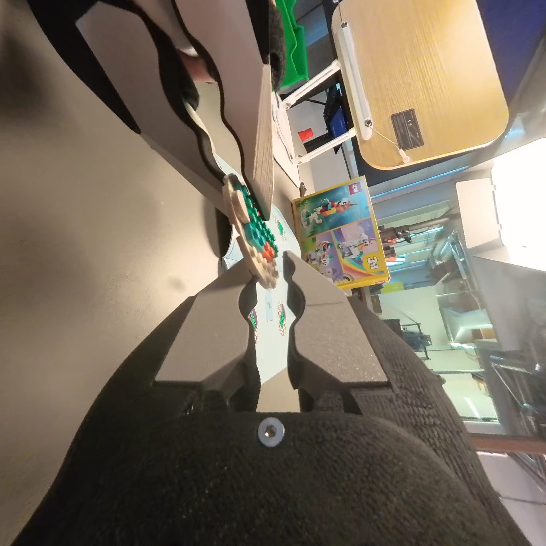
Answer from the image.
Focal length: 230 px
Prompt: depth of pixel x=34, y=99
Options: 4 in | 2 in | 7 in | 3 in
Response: 4 in

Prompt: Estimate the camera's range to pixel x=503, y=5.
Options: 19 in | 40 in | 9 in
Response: 40 in

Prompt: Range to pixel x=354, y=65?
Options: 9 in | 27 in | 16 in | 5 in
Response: 16 in

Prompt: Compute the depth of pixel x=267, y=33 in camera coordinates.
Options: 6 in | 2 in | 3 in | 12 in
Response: 3 in

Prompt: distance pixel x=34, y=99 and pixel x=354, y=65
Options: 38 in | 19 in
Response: 19 in

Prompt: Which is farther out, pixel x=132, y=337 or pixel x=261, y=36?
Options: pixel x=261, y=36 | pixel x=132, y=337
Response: pixel x=132, y=337

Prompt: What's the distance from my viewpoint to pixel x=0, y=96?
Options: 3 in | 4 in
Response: 4 in

